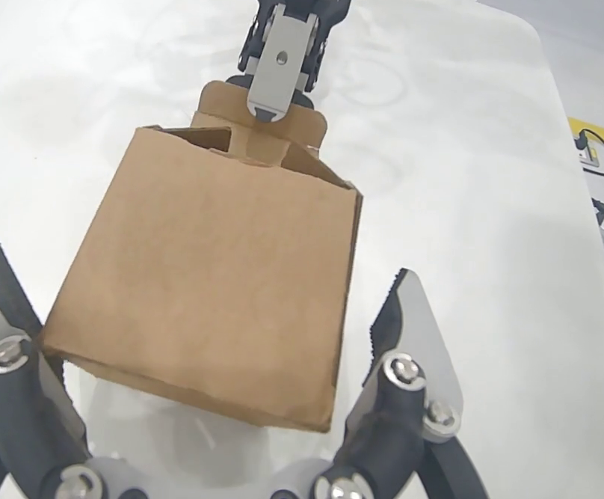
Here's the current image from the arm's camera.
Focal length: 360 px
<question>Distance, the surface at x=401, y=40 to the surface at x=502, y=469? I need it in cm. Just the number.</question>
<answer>36.4</answer>
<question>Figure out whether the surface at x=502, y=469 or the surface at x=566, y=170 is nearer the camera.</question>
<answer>surface at x=502, y=469</answer>
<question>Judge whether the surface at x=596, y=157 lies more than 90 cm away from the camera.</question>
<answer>Yes.</answer>
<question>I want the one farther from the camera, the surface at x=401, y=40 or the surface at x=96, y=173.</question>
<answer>surface at x=401, y=40</answer>
